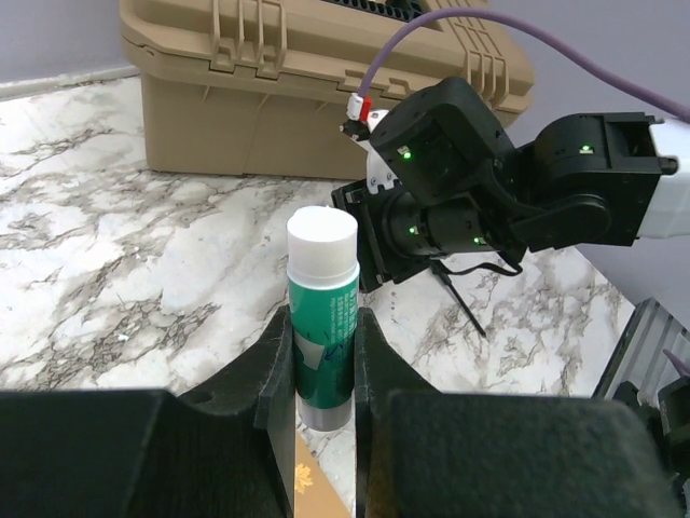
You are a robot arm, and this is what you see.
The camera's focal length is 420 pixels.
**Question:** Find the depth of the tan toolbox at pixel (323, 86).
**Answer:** 40.1 centimetres

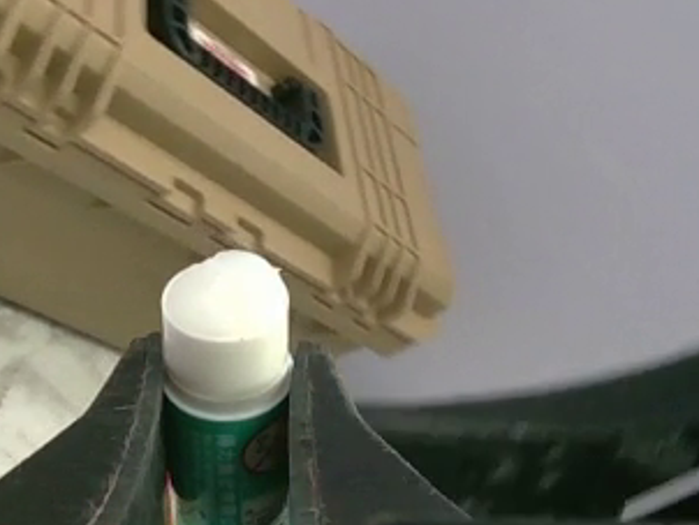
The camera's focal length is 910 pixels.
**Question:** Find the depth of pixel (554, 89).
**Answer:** 81.4 centimetres

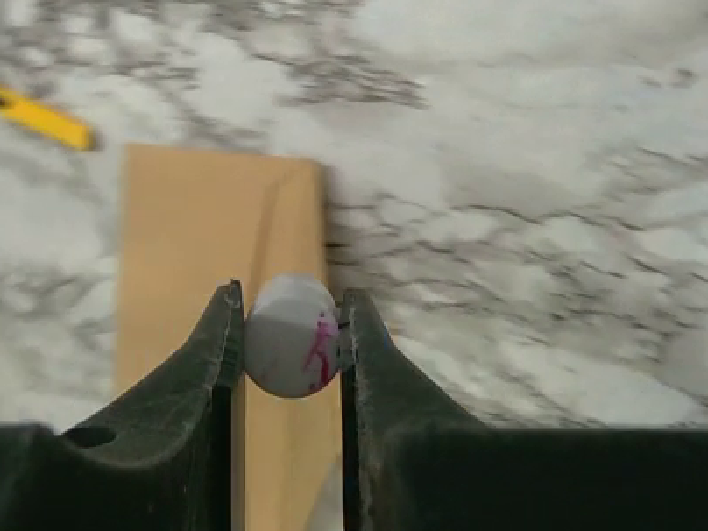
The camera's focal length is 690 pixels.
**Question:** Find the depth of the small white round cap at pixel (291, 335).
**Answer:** 13.7 centimetres

